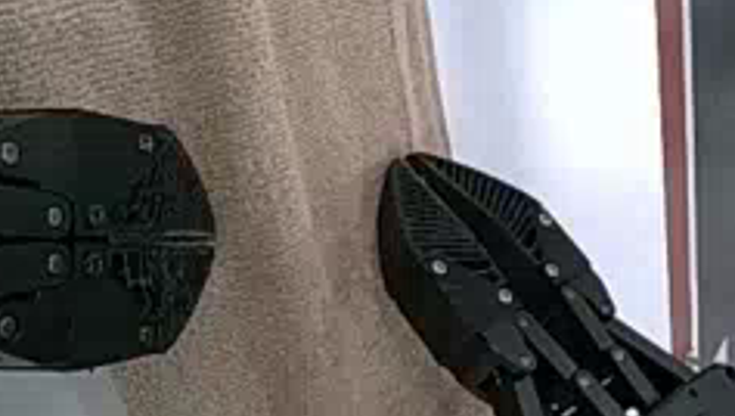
Query: depth of the point at (686, 287) relative to the point at (513, 330), how much more
[cm] Use a full sentence.
Result: The distance from the camera to the point at (686, 287) exceeds that to the point at (513, 330) by 295.7 centimetres.
Query: How far is the point at (593, 212) from me, looking through this camera? [cm] Use a full sentence.
Result: The camera is separated from the point at (593, 212) by 43.4 centimetres.
Query: Less than 150 centimetres from the camera: is that where the point at (699, 312) is?
Result: No
Query: depth from camera for the point at (460, 308)
[cm] Use a full sentence.
Result: The depth of the point at (460, 308) is 22.4 centimetres.
Query: How much distance separates the camera from the point at (283, 203)? [cm] Use a full sentence.
Result: The point at (283, 203) is at a depth of 22.9 centimetres.
Query: Give the depth of the point at (463, 215) relative to the camera. [cm] Use a full sentence.
Result: The distance between the lens and the point at (463, 215) is 26.4 centimetres.
